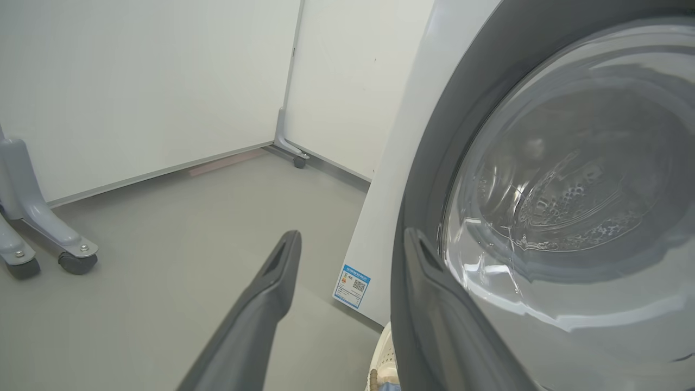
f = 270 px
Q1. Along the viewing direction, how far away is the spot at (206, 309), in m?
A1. 0.519 metres

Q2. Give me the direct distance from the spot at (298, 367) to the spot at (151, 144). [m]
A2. 0.670 metres

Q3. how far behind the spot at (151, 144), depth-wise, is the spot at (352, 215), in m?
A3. 0.205 metres

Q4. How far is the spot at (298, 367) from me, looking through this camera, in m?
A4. 0.464 metres

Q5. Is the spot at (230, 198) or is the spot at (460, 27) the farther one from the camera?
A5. The spot at (230, 198)

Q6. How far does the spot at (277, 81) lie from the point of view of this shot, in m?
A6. 1.005 metres

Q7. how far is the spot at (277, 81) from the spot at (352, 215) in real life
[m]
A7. 0.577 metres

